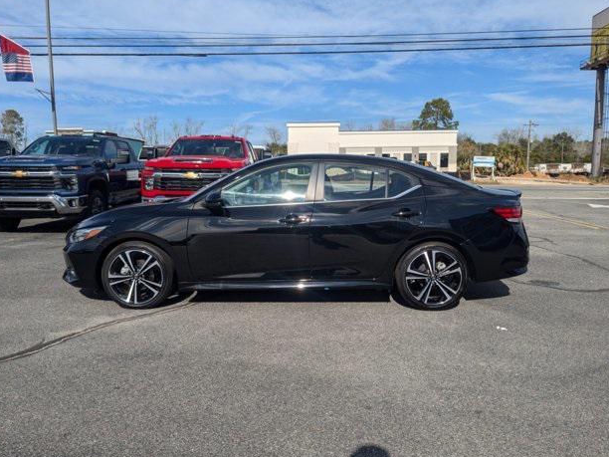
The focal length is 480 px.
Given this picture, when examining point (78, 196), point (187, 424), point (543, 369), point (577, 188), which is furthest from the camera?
point (577, 188)

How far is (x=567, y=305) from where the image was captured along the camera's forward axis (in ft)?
17.1

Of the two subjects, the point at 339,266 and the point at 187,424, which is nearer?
the point at 187,424

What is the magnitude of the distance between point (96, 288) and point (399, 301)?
3.29m

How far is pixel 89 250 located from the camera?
4967mm

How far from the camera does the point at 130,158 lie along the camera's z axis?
493 inches

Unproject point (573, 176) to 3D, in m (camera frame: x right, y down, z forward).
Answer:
(31.84, -6.12, 56.41)

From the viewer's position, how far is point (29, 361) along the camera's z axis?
3.80m

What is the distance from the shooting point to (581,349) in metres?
3.99

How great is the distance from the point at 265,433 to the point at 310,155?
10.1 feet

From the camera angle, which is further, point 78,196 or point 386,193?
point 78,196

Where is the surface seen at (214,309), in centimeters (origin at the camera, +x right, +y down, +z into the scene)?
(-95, 85, 507)

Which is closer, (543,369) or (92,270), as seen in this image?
(543,369)

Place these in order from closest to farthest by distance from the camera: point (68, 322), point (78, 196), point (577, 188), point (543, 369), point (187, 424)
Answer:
point (187, 424), point (543, 369), point (68, 322), point (78, 196), point (577, 188)

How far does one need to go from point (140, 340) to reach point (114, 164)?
8215mm

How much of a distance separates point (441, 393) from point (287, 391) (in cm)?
106

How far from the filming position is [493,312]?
498cm

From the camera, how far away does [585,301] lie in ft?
17.6

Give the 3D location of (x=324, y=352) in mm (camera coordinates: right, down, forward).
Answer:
(169, 1027, 3949)

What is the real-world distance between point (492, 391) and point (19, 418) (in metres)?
3.07

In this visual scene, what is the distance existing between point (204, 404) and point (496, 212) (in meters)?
3.50

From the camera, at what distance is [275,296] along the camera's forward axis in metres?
5.49

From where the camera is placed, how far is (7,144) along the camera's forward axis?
15071 millimetres
